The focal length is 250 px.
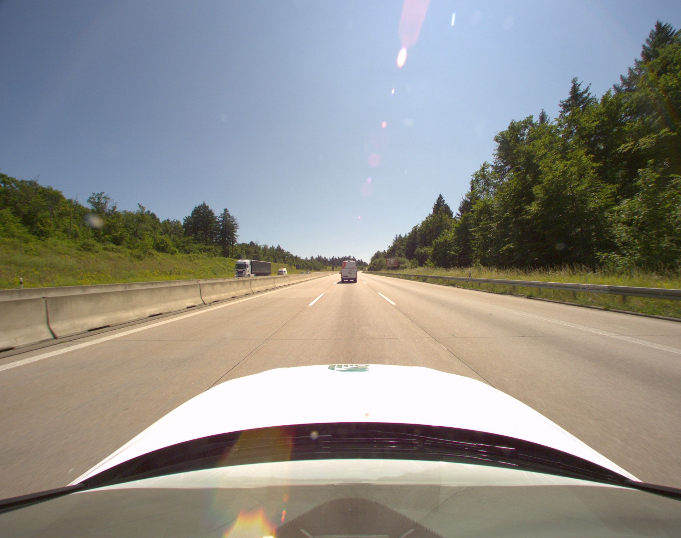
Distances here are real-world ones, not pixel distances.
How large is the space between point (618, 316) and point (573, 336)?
3.72m

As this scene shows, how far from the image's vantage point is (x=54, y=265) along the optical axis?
29378mm

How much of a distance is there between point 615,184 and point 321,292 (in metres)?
23.3

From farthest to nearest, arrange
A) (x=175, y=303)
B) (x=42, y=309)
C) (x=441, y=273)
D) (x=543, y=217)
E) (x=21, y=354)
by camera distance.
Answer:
(x=441, y=273) > (x=543, y=217) > (x=175, y=303) > (x=42, y=309) > (x=21, y=354)

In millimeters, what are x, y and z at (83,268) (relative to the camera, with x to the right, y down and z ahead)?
(-33242, 113, 32364)

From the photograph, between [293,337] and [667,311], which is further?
[667,311]

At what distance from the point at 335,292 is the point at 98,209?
9567 centimetres

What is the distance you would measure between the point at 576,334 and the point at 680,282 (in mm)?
6871

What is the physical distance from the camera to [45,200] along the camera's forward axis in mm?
59544

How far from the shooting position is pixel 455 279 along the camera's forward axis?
2355 centimetres

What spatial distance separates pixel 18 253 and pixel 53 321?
1427 inches

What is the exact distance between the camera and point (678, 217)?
12195mm

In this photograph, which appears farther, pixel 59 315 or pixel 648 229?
pixel 648 229

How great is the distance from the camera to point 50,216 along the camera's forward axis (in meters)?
63.8

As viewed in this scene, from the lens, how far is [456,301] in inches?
445

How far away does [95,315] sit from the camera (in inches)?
276

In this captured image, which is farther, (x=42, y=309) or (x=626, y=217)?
(x=626, y=217)

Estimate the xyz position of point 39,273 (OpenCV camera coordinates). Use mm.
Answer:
(-32053, 586, 26727)

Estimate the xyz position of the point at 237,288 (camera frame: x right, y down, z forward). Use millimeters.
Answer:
(-6694, 1299, 15850)

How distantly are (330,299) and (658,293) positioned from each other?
11.7 m

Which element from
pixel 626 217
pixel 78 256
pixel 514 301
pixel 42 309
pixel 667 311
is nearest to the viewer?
pixel 42 309

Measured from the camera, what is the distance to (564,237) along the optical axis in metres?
23.0

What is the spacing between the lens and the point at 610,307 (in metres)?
8.76
